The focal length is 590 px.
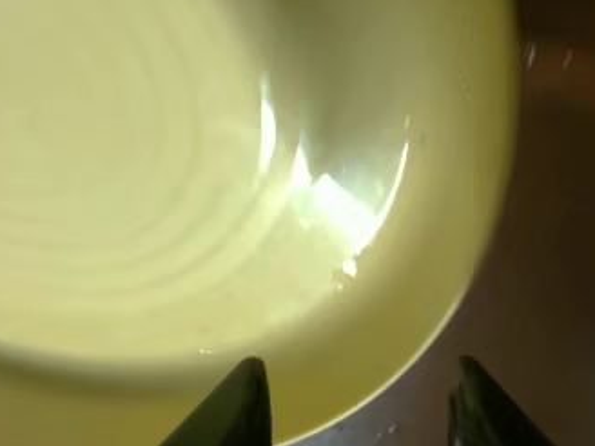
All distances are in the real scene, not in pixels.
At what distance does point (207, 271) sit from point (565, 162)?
9.6 cm

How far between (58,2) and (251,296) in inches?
2.95

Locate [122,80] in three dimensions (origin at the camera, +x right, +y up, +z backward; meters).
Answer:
(-0.035, 0.029, -0.121)

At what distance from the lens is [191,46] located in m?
0.117

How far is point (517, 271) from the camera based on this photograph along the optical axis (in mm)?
173

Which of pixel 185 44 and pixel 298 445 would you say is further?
pixel 298 445

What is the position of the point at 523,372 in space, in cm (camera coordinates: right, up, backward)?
(7.9, -5.2, -20.1)

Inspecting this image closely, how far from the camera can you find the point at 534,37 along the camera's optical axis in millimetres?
129

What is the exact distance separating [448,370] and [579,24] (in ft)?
0.396

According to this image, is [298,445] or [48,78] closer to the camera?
[48,78]

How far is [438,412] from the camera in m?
0.213

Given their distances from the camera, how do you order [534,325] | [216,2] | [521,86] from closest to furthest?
[216,2]
[521,86]
[534,325]

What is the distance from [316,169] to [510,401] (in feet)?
0.224

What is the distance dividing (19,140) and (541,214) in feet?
0.432

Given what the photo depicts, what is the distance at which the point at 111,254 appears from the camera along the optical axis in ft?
0.458

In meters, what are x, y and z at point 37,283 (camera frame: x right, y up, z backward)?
(-0.060, -0.014, -0.143)

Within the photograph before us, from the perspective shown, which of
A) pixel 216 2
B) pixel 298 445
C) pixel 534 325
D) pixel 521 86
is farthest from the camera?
pixel 298 445

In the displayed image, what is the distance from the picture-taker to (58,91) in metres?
0.122

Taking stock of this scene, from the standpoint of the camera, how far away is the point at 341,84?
12.0 cm

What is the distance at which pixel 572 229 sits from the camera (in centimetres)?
16.3

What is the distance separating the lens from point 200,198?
133mm
